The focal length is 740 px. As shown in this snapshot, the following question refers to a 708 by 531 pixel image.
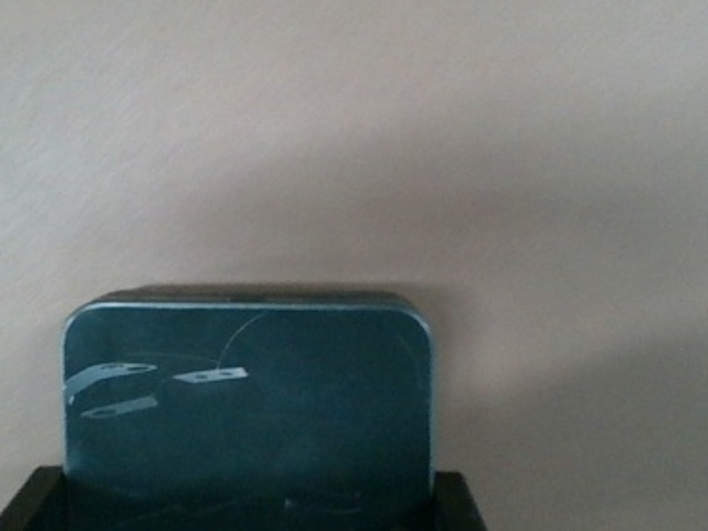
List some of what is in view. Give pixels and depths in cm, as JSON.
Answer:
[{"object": "phone", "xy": [248, 478], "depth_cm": 14.7}]

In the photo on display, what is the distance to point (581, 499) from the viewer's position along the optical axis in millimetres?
175

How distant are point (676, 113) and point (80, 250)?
137 mm

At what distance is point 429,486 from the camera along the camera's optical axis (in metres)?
0.147

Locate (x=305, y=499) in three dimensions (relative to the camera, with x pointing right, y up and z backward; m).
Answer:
(-0.010, -0.046, -0.147)

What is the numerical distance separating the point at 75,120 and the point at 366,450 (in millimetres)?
96

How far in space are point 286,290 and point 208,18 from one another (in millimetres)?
63

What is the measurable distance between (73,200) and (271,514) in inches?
3.20

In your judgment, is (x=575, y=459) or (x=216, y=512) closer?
(x=216, y=512)

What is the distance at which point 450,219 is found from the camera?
16.7 cm

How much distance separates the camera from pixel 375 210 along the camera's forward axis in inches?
6.53

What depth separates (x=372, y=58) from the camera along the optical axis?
0.162 m

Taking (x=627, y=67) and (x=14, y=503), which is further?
(x=627, y=67)

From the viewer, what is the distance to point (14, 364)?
0.166 meters

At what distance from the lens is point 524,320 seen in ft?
0.558

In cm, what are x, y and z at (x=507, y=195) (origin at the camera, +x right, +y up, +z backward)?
(3.4, 1.6, -16.7)

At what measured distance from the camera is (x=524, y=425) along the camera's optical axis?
173 mm
